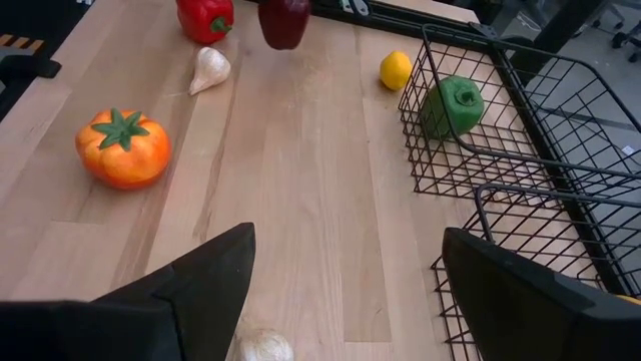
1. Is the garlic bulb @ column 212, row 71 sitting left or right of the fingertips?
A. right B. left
B
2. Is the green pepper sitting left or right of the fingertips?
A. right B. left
A
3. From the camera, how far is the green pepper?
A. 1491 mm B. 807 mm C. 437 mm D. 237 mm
C
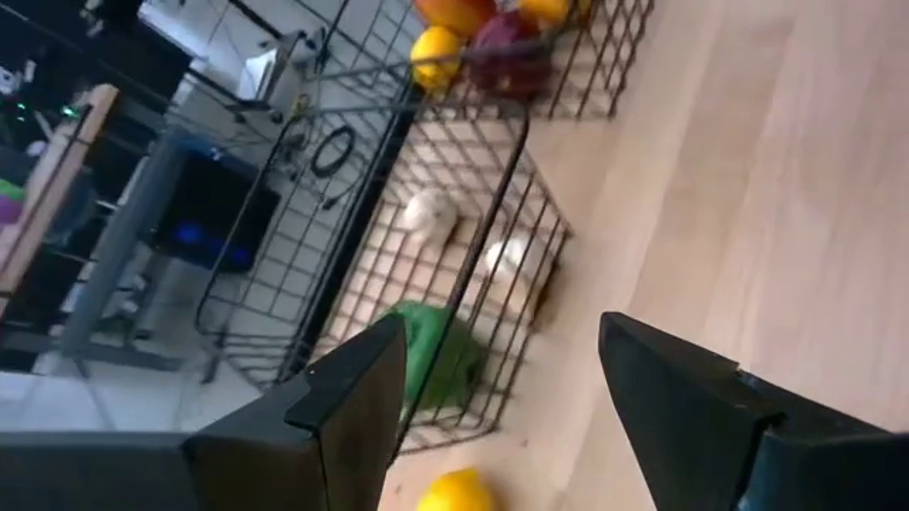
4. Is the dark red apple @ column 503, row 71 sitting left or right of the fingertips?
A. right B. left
A
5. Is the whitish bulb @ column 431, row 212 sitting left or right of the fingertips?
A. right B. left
B
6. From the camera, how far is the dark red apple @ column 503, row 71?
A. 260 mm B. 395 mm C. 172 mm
B
